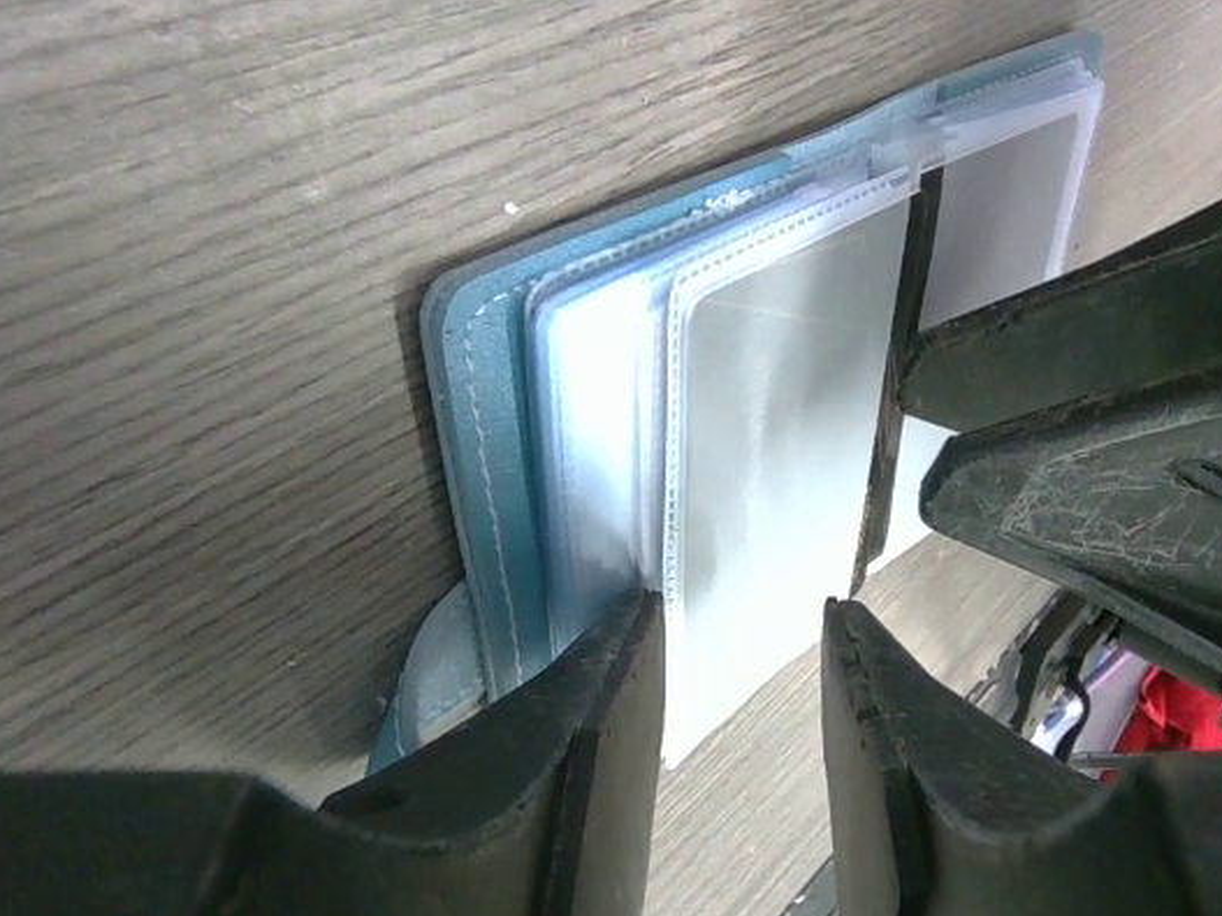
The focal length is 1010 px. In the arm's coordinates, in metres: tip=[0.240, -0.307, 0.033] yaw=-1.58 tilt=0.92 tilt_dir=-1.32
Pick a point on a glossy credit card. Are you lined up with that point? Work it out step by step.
Glossy credit card: at (784, 420)
Going straight down, the gripper lands at: (682, 573)
Offset right in the image ≈ 0.024 m
Offset up in the image ≈ 0.016 m
Image right, in the arm's axes = (cos(yaw), sin(yaw)) = (cos(-1.58), sin(-1.58)) = (-0.009, -1.000)
Image up, in the arm's axes = (-sin(yaw), cos(yaw)) = (1.000, -0.009)
Move = offset right × image right + offset up × image up = 0.024 × (-0.009, -1.000) + 0.016 × (1.000, -0.009) = (0.016, -0.024) m
New position = tip + move = (0.240, -0.307) + (0.016, -0.024) = (0.256, -0.331) m
Distance to move = √(0.016² + (-0.024)²) = 0.029 m
Lined up (within 0.02 m)? 0.029 ≥ 0.02, so no
